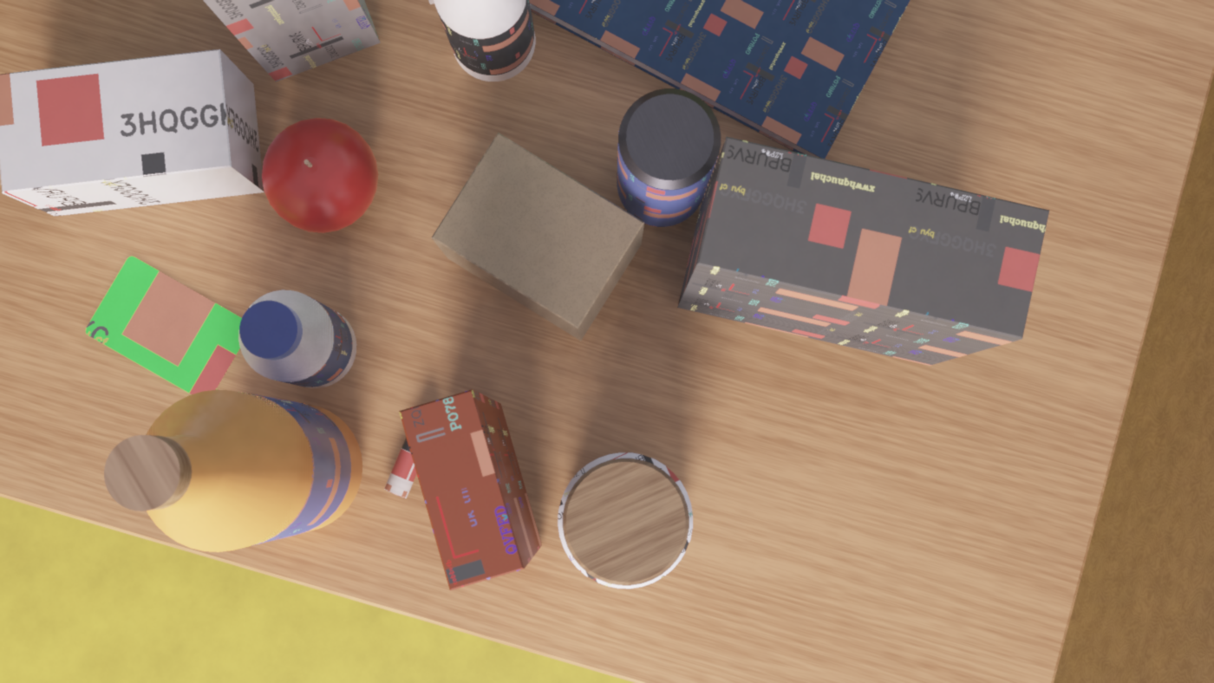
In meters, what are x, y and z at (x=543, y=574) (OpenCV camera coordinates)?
(-0.038, 0.137, 0.891)

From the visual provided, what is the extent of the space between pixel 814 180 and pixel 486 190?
200 mm

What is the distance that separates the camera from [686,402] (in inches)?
35.36

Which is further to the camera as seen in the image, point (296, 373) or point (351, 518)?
point (351, 518)

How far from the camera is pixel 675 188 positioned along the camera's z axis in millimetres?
776

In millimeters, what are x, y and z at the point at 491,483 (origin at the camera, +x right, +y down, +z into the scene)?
(-54, 66, 706)

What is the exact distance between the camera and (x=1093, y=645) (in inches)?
47.78

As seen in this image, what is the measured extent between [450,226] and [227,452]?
0.676 feet

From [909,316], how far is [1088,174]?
26.2 centimetres

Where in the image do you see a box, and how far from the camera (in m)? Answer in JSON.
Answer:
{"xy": [129, 133], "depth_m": 0.829}

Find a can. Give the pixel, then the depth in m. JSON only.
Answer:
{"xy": [666, 156], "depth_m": 0.774}

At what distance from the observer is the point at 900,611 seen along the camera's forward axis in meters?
0.89

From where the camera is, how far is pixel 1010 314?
2.287 ft

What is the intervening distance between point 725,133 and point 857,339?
0.15 m

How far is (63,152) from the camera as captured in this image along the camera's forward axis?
2.719ft

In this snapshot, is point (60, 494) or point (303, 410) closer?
point (303, 410)

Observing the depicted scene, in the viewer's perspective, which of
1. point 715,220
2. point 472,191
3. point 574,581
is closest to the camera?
point 715,220

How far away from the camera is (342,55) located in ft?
2.99

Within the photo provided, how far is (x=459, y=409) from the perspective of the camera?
70.9 centimetres
